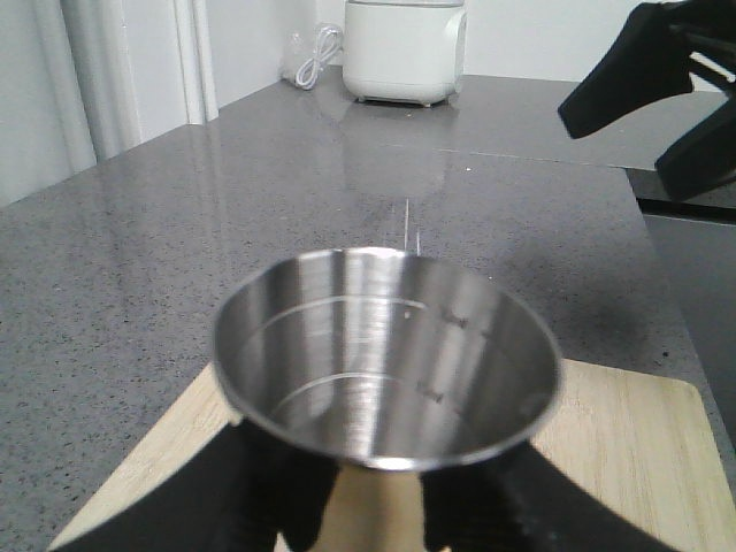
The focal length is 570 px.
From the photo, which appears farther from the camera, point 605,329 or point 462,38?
point 462,38

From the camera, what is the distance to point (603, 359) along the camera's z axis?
38.2 centimetres

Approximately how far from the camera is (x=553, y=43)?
3.952 ft

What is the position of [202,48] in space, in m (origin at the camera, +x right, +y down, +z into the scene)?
(-0.247, -0.303, 0.850)

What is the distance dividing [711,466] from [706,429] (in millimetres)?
26

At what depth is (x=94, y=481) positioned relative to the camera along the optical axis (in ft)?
0.936

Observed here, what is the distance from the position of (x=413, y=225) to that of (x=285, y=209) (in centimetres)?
13.6

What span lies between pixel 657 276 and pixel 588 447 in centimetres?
25.0

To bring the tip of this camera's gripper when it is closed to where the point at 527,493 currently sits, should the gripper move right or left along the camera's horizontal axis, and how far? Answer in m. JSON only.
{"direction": "right", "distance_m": 0.021}

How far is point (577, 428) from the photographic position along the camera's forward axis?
300 mm

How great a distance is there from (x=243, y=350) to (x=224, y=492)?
0.064 feet

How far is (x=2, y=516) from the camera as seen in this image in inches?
10.47

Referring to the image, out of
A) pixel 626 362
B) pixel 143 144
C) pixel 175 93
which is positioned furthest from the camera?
pixel 175 93

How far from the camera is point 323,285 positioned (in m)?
0.095

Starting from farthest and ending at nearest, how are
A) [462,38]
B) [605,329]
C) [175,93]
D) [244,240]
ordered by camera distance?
[462,38] → [175,93] → [244,240] → [605,329]

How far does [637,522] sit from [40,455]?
316 millimetres

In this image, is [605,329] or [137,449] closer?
[137,449]

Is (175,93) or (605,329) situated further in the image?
(175,93)

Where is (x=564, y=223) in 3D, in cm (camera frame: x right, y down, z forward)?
(19.8, -3.0, 57.8)

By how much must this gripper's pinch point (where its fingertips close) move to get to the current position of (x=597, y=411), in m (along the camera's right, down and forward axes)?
(0.125, 0.053, 0.195)

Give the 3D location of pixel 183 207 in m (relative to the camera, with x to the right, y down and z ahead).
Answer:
(-0.192, -0.047, 0.589)

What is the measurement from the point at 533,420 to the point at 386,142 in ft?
2.475

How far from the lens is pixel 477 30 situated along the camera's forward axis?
4.025 ft

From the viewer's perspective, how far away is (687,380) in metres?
0.366

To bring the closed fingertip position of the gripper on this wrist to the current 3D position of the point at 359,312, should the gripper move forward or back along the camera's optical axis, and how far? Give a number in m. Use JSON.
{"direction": "back", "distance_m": 0.017}

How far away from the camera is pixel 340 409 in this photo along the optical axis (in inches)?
4.06

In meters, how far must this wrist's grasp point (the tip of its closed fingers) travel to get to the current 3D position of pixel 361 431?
0.012
